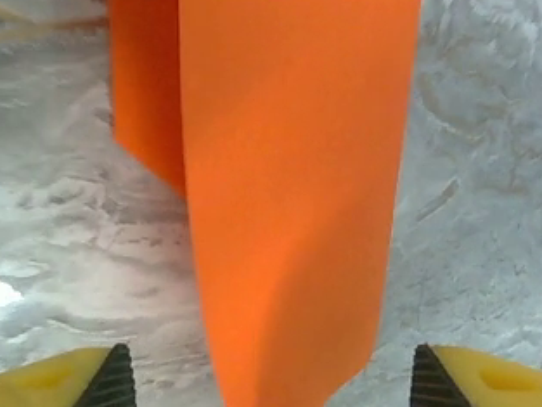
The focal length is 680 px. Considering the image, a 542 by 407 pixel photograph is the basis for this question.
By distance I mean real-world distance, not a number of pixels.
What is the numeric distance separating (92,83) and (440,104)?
0.127 metres

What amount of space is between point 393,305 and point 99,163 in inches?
5.23

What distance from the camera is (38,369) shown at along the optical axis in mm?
83

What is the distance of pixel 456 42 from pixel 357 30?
65mm

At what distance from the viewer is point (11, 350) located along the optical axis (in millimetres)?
139

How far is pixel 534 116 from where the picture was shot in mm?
270

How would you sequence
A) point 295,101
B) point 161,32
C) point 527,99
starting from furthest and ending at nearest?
1. point 527,99
2. point 295,101
3. point 161,32

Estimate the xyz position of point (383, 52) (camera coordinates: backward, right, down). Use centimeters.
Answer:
(-17.6, 3.0, -4.0)

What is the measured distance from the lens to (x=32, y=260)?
13.5 cm

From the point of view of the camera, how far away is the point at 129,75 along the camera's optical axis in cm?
13.2

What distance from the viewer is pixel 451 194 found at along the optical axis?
0.796 feet

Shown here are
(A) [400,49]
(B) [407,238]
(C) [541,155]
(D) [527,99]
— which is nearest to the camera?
(A) [400,49]

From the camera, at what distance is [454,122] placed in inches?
9.04

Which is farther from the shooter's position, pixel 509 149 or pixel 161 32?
pixel 509 149

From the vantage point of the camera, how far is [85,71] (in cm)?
12.9

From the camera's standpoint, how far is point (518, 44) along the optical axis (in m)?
0.245

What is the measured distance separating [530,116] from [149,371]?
0.182 m

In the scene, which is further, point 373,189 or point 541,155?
point 541,155

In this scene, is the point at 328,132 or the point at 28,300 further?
the point at 328,132

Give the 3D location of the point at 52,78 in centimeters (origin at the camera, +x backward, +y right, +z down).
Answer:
(-12.5, -4.1, -2.3)

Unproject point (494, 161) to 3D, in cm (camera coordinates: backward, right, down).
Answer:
(-25.8, 8.5, -1.6)

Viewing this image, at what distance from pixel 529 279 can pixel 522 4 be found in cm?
13.4

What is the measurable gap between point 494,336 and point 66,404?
0.868ft
